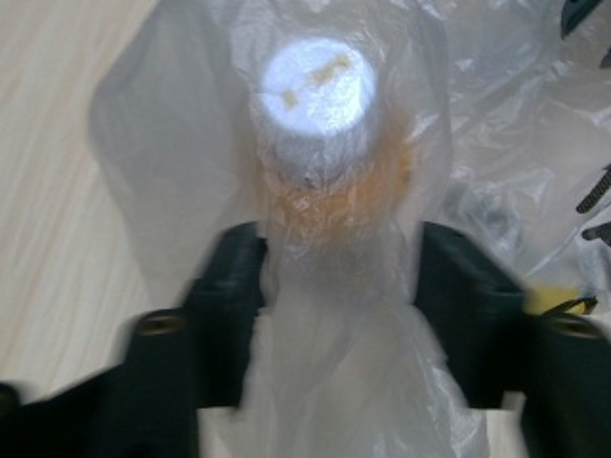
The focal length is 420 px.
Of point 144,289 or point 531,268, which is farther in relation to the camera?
point 144,289

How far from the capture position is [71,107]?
31.2cm

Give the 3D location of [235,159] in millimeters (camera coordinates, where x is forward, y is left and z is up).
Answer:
(266, 45, 45)

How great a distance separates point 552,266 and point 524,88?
4.66 inches

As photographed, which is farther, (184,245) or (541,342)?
(184,245)

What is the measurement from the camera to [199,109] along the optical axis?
0.276 metres

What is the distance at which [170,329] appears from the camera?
6.7 cm

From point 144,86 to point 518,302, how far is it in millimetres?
297

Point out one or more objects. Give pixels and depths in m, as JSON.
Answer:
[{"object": "plastic bag", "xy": [512, 144], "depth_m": 0.263}, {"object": "bottle", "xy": [319, 105], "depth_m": 0.102}]

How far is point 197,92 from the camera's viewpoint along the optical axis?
0.282 meters

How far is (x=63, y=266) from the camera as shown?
0.907ft

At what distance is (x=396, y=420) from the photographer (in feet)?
0.747

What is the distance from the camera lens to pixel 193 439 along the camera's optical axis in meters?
0.048

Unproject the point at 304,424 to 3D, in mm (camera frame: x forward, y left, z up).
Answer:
(232, 1, -110)

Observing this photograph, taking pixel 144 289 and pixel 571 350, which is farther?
pixel 144 289

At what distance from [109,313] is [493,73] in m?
0.297

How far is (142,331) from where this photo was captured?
66mm

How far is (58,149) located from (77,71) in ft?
0.221
